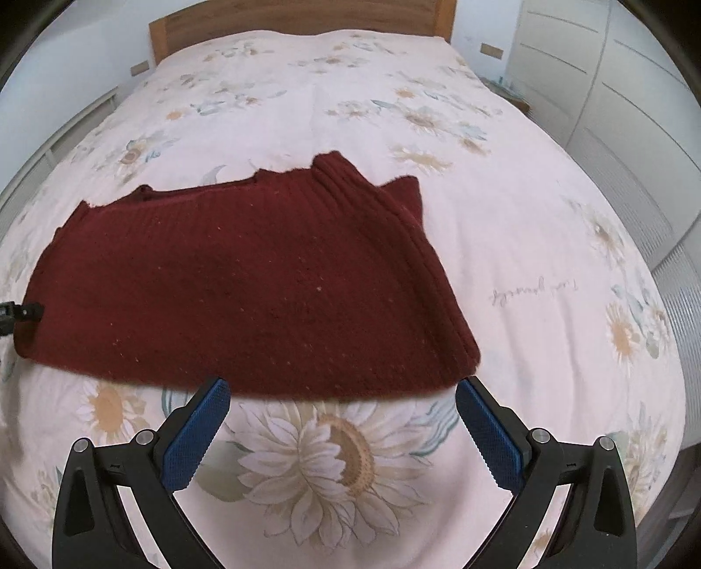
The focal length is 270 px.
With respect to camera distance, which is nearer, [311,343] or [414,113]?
[311,343]

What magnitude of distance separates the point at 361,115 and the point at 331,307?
37.7 cm

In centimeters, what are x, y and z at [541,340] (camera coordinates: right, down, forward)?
(17.5, 3.7, 19.5)

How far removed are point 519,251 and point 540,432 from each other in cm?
23.7

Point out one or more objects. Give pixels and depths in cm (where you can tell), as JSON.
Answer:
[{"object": "bed cover", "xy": [525, 262], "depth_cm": 23.6}, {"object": "white wall panel", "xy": [65, 131]}, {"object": "dark red knitted sweater", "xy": [245, 297], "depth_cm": 19.2}, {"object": "wooden headboard", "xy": [297, 20]}]

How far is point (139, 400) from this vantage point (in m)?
0.161

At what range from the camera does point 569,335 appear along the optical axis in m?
0.197

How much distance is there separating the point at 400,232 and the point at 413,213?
0.120 feet

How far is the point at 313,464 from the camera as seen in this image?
0.498ft

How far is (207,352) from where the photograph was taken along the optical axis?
17.2 centimetres

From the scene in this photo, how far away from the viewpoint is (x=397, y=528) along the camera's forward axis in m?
0.128

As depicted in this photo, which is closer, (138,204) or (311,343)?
(311,343)

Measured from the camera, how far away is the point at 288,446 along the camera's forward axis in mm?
157

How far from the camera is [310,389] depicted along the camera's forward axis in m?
0.166

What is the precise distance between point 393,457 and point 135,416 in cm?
20.1

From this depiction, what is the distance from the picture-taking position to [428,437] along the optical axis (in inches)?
6.31

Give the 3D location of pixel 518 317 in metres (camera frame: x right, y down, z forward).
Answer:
(0.153, 0.016, 0.205)

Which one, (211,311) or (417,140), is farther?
(417,140)
